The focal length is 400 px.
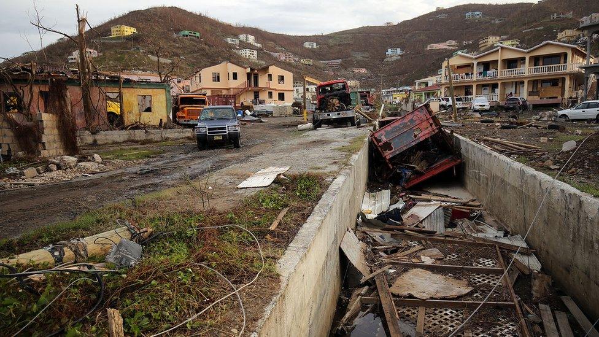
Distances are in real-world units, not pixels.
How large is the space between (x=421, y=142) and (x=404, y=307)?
996cm

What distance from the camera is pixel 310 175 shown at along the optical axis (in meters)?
8.53

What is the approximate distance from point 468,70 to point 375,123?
138 feet

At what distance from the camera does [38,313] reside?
8.57ft

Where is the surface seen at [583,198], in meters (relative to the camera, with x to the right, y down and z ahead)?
(4.24, 0.45, 5.98)

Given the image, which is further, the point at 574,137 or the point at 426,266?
the point at 574,137

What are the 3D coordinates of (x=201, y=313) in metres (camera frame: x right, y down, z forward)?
(-0.72, 1.07, 2.96)

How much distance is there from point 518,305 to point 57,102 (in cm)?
1632

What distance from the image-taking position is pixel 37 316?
260cm

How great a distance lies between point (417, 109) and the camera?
14164 mm

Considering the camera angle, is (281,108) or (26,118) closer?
(26,118)

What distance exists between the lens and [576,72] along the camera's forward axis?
47500mm

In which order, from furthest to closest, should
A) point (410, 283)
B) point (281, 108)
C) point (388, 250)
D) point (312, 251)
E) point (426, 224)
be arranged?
point (281, 108)
point (426, 224)
point (388, 250)
point (410, 283)
point (312, 251)

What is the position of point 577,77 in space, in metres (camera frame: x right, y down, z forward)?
(34.34, -11.23, 49.62)

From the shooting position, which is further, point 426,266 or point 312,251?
point 426,266

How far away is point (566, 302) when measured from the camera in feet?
19.8

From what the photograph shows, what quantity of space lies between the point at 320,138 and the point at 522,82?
44194mm

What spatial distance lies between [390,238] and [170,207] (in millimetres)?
4887

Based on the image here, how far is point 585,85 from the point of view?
3984cm

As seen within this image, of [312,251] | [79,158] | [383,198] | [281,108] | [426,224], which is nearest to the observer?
[312,251]

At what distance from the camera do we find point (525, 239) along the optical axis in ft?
27.4

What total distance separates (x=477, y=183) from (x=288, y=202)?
8.38m

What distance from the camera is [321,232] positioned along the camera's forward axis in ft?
17.5
